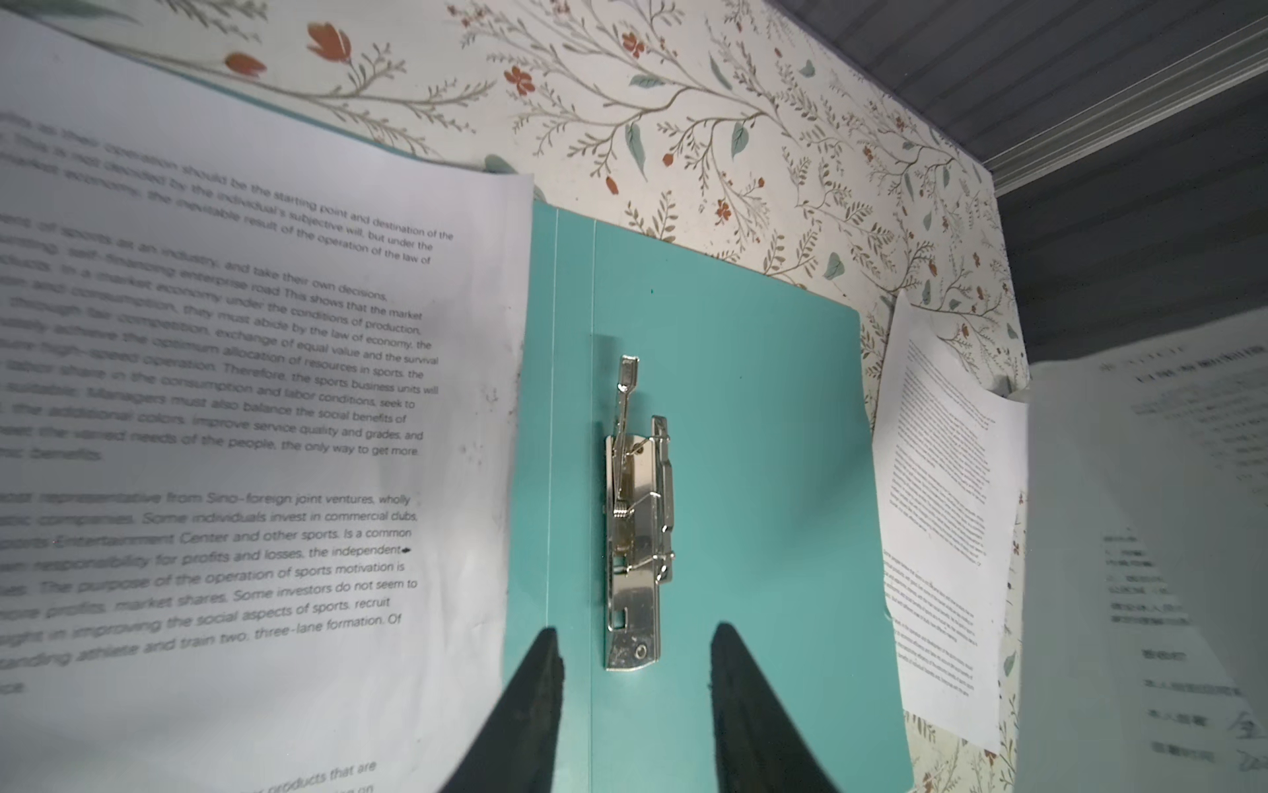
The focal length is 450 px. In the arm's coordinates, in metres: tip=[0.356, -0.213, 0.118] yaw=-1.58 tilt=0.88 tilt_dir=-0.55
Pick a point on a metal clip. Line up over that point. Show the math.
Metal clip: pixel (640, 474)
Where the gripper would land: (506, 597)
Offset right in the image ≈ 0.065 m
Offset up in the image ≈ 0.046 m
Image right, in the arm's axes = (cos(yaw), sin(yaw)) = (cos(-1.58), sin(-1.58)) = (-0.009, -1.000)
Image up, in the arm's axes = (-sin(yaw), cos(yaw)) = (1.000, -0.009)
Move = offset right * image right + offset up * image up = 0.065 * (-0.009, -1.000) + 0.046 * (1.000, -0.009) = (0.045, -0.065) m
Target = tip + move = (0.356, -0.213) + (0.045, -0.065) = (0.401, -0.278) m
Length of the move = sqrt(0.045^2 + (-0.065)^2) = 0.079 m
Lined up before moving (within 0.02 m)? 0.079 >= 0.02, so no
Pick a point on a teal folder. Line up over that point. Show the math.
Teal folder: pixel (750, 373)
Where the gripper would land: (506, 597)
Offset right in the image ≈ 0.147 m
Offset up in the image ≈ 0.108 m
Image right, in the arm's axes = (cos(yaw), sin(yaw)) = (cos(-1.58), sin(-1.58)) = (-0.009, -1.000)
Image up, in the arm's axes = (-sin(yaw), cos(yaw)) = (1.000, -0.009)
Move = offset right * image right + offset up * image up = 0.147 * (-0.009, -1.000) + 0.108 * (1.000, -0.009) = (0.107, -0.148) m
Target = tip + move = (0.356, -0.213) + (0.107, -0.148) = (0.463, -0.361) m
Length of the move = sqrt(0.107^2 + (-0.148)^2) = 0.183 m
Lined up before moving (within 0.02 m)? 0.183 >= 0.02, so no
